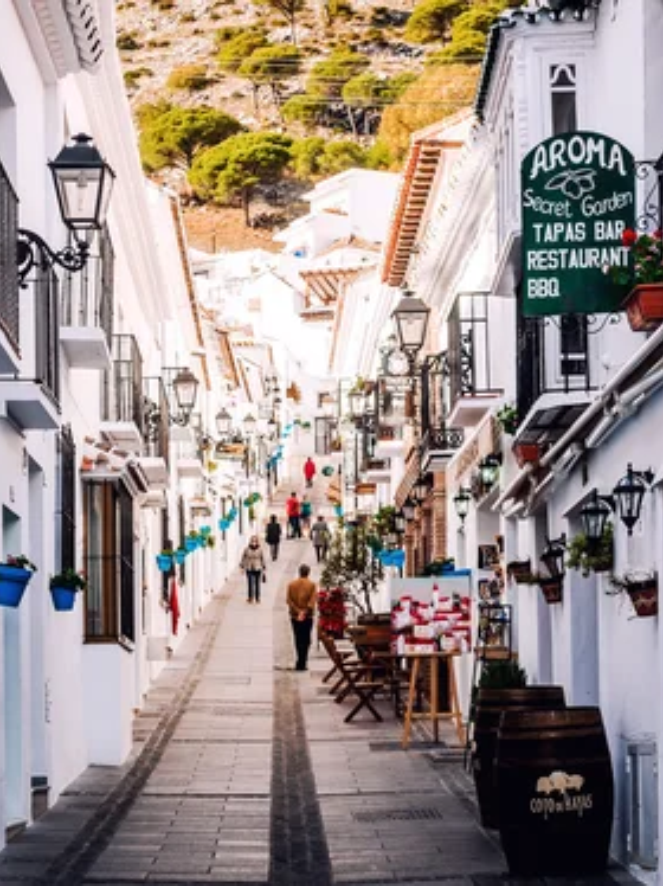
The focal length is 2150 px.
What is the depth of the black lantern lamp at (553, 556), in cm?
1678.1
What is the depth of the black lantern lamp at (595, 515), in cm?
1445.3
